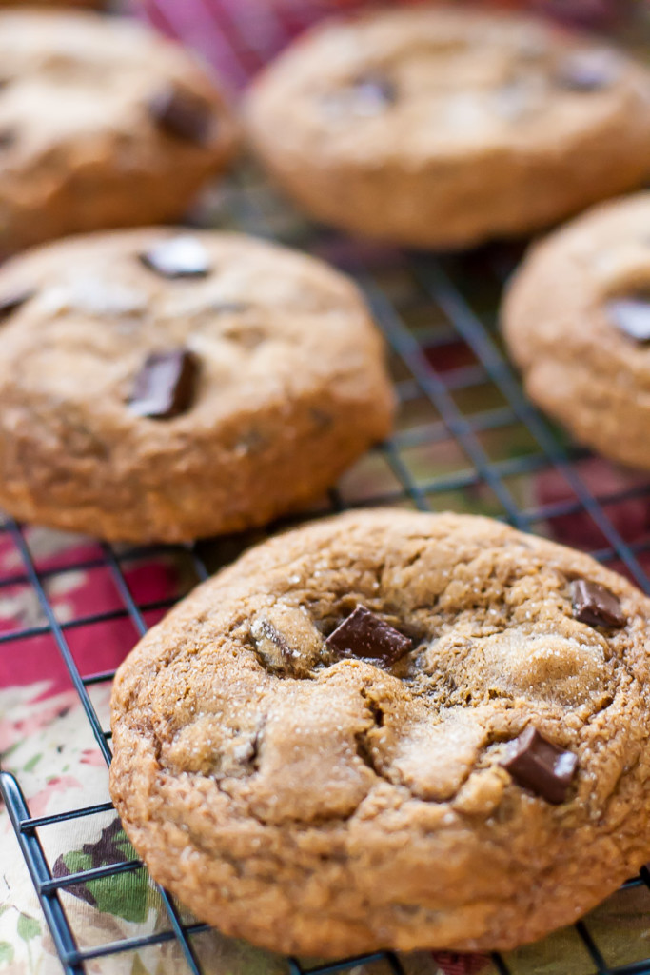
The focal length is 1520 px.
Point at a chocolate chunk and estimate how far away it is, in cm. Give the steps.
Position in the image: (368, 639)
Opposite edges: (334, 631), (410, 647)
Size in the image = sqrt((410 - 334)^2 + (647 - 631)^2) = 78 px
True size: about 1.2 cm
Depth = focal length * true size / size in the image = 1520 * 1.2 / 78 = 23.4 cm
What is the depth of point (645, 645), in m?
0.237
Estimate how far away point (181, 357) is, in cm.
27.2
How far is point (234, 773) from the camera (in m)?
0.220
